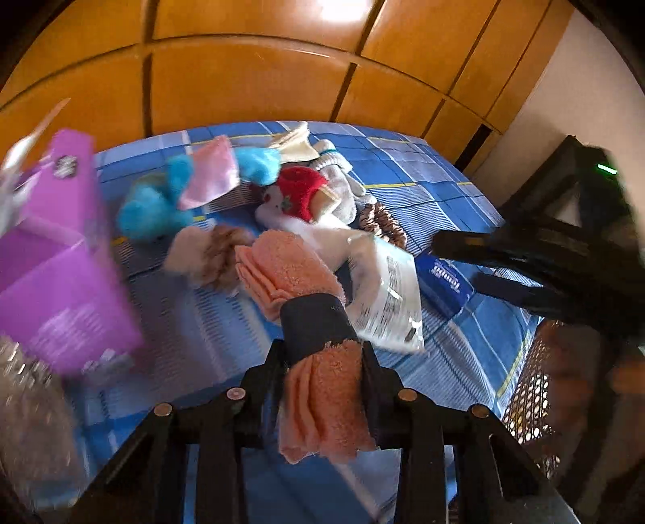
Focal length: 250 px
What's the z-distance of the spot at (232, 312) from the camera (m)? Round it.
0.17 m.
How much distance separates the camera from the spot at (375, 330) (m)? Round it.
0.18 m.
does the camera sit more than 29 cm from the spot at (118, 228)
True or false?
False.
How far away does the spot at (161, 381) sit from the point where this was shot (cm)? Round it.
12 cm.
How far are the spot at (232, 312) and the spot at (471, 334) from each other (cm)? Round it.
23 cm.
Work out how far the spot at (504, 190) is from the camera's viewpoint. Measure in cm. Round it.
105 cm.
